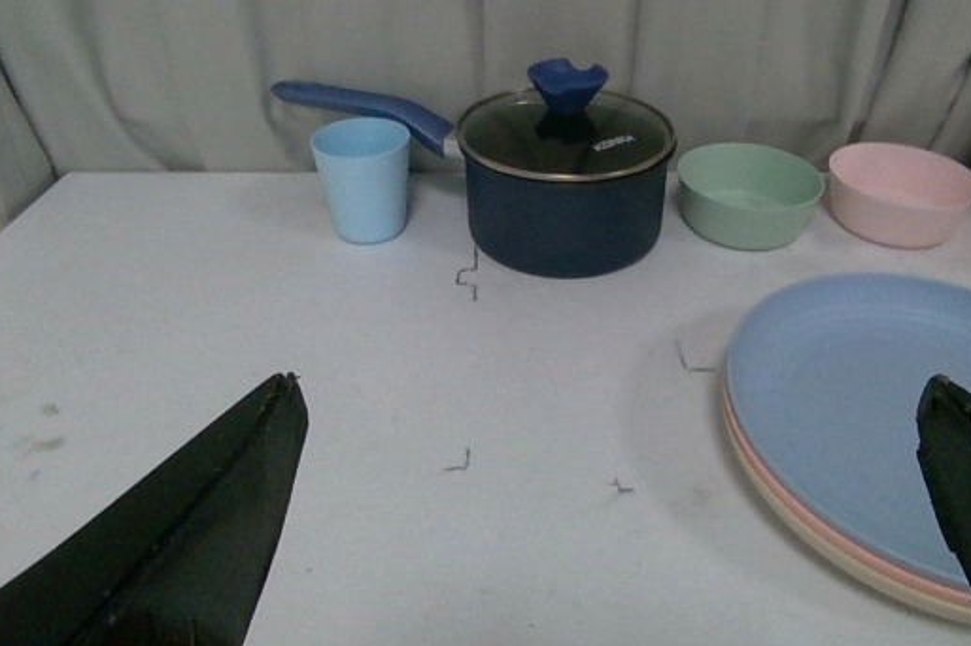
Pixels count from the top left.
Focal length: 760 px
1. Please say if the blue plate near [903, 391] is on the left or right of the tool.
right
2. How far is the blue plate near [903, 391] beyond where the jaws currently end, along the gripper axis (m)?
0.259
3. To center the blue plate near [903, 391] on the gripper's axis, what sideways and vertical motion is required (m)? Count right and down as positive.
[0.217, 0.242]
